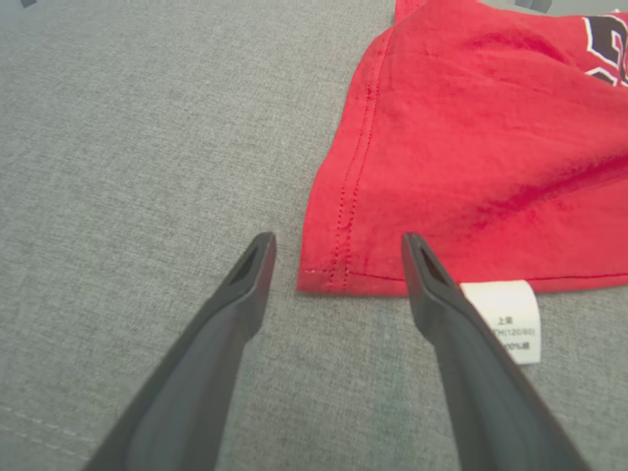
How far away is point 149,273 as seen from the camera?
0.405 feet

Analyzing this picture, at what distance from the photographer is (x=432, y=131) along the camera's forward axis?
142 millimetres

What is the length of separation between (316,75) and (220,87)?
55 mm

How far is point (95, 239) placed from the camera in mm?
128

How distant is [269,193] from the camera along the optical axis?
140 millimetres

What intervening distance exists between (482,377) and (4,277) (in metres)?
0.163

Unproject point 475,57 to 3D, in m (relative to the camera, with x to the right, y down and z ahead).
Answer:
(0.082, -0.090, 0.153)

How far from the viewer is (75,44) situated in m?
0.192

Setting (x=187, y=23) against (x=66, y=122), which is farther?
(x=187, y=23)

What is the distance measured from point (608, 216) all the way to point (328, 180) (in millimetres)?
128

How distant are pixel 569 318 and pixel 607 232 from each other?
0.047 m

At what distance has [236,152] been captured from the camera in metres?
0.150

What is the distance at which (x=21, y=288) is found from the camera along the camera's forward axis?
12.0 cm

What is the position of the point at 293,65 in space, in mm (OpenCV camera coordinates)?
(-12, -102, 187)

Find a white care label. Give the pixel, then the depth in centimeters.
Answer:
[509,317], 11.1 centimeters

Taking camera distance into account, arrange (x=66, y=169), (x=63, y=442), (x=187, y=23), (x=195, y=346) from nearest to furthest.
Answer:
(x=195, y=346), (x=63, y=442), (x=66, y=169), (x=187, y=23)

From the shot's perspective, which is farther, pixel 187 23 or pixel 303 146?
pixel 187 23

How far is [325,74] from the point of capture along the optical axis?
7.23 inches
